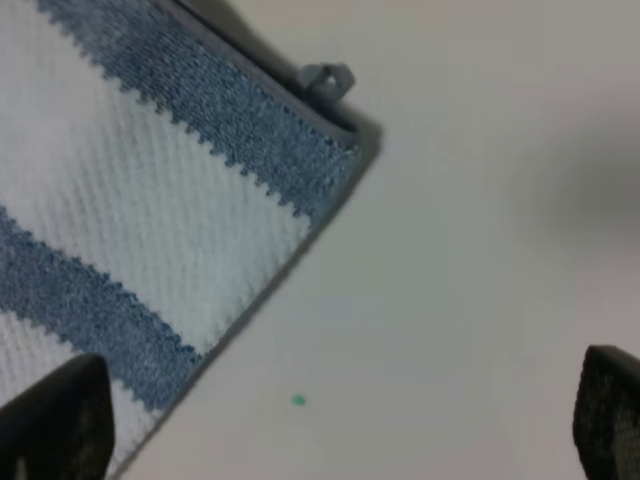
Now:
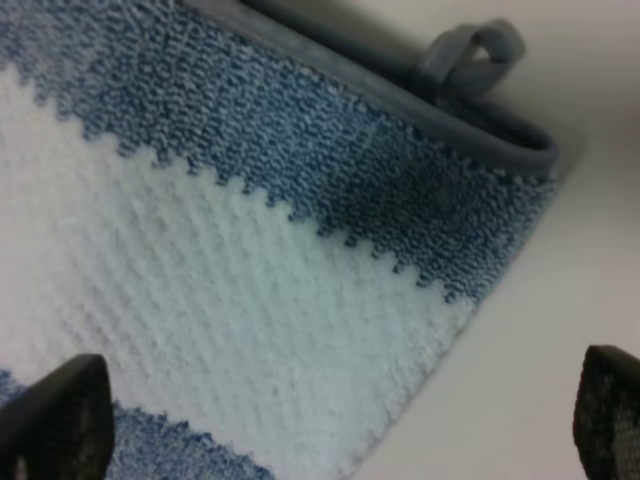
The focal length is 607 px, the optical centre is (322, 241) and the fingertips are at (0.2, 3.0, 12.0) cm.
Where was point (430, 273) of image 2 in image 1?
[286, 197]
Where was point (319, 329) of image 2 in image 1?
[217, 228]
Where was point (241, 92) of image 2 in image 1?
[194, 71]
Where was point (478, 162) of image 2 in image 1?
[315, 130]
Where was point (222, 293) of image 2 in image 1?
[161, 193]
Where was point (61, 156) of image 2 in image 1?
[87, 86]
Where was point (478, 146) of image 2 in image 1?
[316, 121]
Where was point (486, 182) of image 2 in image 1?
[318, 142]
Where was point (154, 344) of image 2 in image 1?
[112, 219]
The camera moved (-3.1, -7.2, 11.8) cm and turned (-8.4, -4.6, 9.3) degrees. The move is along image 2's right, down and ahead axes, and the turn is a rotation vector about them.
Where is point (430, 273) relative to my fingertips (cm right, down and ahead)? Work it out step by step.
Same point in image 1: (286, 197)
Lens distortion: small
With the camera's turn undone = (286, 197) rotated by (8.4, 4.6, -9.3) degrees = (320, 109)
Parallax in y = 109 − 273 = -164 px
Pixels from centre = 109 − 241 = -132 px
Depth = (focal length × move down − pixels from centre × move ahead) ÷ parallax = (607 × (-7.2) − (-132) × 11.8) ÷ (-164) = (-4370.4 − (-1557.6)) ÷ (-164) = -2812.8 ÷ (-164) = 17.2 cm
Right of the camera = (x − centre x) × depth ÷ focal length = (430 − 322) × 17.2 ÷ 607 = 3.1 cm
Down from the camera = (y − centre y) × depth ÷ focal length = (273 − 241) × 17.2 ÷ 607 = 0.9 cm
Offset = (right, down, depth) − fingertips = (3.1, 0.9, 17.2) − (0.2, 3.0, 12.0) = (2.9, -2.1, 5.2) cm
Between the fingers? no
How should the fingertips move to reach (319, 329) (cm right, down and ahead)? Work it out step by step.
Same point in image 1: (217, 228)
Lens distortion: small
With the camera's turn undone = (217, 228) rotated by (8.4, 4.6, -9.3) degrees = (258, 152)
Parallax in y = 152 − 329 = -177 px
Pixels from centre = 152 − 241 = -89 px
Depth = (focal length × move down − pixels from centre × move ahead) ÷ parallax = (607 × (-7.2) − (-89) × 11.8) ÷ (-177) = (-4370.4 − (-1050.2)) ÷ (-177) = -3320.2 ÷ (-177) = 18.8 cm
Right of the camera = (x − centre x) × depth ÷ focal length = (319 − 322) × 18.8 ÷ 607 = -0.1 cm
Down from the camera = (y − centre y) × depth ÷ focal length = (329 − 241) × 18.8 ÷ 607 = 2.7 cm
Offset = (right, down, depth) − fingertips = (-0.1, 2.7, 18.8) − (0.2, 3.0, 12.0) = (-0.3, -0.3, 6.8) cm
Between the fingers? no
